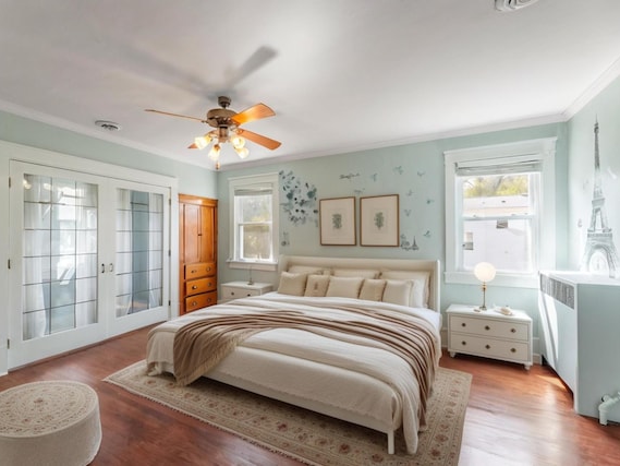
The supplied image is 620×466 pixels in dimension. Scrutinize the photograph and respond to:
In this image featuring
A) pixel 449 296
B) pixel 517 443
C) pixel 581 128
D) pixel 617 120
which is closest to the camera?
pixel 517 443

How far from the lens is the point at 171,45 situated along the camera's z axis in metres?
1.98

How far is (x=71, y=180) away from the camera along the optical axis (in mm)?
3394

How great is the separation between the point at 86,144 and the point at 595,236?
5.41m

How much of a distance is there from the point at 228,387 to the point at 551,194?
12.8ft

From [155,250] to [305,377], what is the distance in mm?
3326

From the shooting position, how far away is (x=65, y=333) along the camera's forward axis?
3.35 metres

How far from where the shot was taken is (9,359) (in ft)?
9.44

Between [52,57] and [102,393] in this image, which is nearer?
[52,57]

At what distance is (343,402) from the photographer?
2.00 meters

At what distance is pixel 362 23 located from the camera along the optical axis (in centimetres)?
184

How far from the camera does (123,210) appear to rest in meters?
3.97

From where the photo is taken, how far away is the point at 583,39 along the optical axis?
2.10 m

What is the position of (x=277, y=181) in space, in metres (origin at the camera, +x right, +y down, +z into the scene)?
(-0.55, -0.85, 4.99)

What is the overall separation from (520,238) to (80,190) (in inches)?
205

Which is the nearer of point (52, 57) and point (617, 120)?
point (52, 57)

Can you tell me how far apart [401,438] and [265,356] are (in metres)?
1.08

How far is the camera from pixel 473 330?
339cm

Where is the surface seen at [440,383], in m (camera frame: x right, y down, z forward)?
(1.20, 1.39, 2.87)

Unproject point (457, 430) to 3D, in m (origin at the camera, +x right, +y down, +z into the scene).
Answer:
(1.03, 1.38, 2.19)

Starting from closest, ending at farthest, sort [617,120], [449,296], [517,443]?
[517,443], [617,120], [449,296]

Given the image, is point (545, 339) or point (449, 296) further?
point (449, 296)

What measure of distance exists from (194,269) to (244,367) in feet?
10.1
